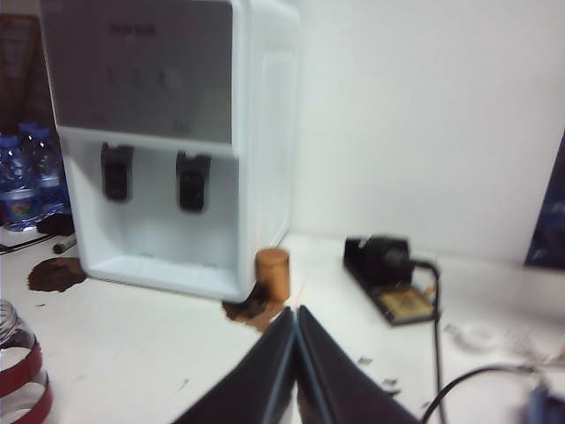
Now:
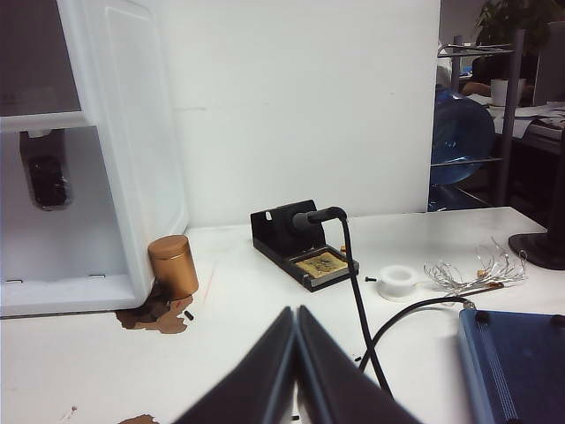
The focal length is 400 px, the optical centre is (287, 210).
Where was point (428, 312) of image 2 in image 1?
[501, 379]
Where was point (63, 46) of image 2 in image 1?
[228, 91]
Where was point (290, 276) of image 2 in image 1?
[374, 305]
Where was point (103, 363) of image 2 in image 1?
[210, 347]
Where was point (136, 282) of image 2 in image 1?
[242, 281]
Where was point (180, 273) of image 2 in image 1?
[277, 280]
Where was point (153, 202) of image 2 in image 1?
[266, 216]
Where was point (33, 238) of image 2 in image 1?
[169, 227]
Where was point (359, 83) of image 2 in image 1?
[478, 130]
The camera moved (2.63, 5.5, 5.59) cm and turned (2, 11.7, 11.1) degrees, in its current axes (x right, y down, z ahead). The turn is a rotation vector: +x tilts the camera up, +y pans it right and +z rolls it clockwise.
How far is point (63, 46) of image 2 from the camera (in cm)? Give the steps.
In image 1: (228, 91)
Lens distortion: small
With the camera's turn undone = (228, 91) rotated by (-2, -11.7, -11.1) degrees = (120, 122)
Parallax in y = 122 - 46 = 76 px
Pixels from centre = 122 - 210 = -88 px
Depth = (focal length * move down - pixels from centre * move ahead) / parallax = (400 * 5.5 - (-88) * 5.59) / 76 = (2200 - (-491.92)) / 76 = 2691.92 / 76 = 35.4 cm
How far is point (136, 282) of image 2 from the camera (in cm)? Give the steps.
In image 1: (242, 281)
Lens distortion: small
With the camera's turn undone = (242, 281) rotated by (-2, -11.7, -11.1) degrees = (173, 315)
Parallax in x = 173 - 136 = 37 px
Pixels from centre = 173 - 287 = -114 px
Depth = (focal length * move right - pixels from centre * move ahead) / parallax = (400 * 2.63 - (-114) * 5.59) / 37 = (1052 - (-637.26)) / 37 = 1689.26 / 37 = 45.7 cm
